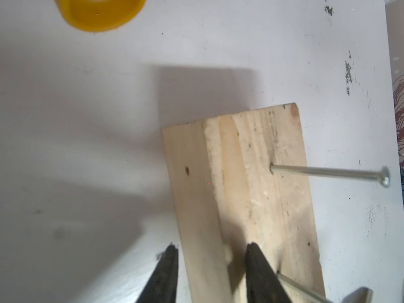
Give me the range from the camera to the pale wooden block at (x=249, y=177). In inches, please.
4.0 inches
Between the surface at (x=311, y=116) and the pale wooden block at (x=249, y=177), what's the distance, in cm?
16.3 centimeters
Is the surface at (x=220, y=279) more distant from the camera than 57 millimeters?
yes
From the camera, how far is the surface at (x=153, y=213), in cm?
11.5 centimeters
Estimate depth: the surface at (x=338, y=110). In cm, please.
26.8 centimeters
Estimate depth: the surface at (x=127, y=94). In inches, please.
4.2 inches
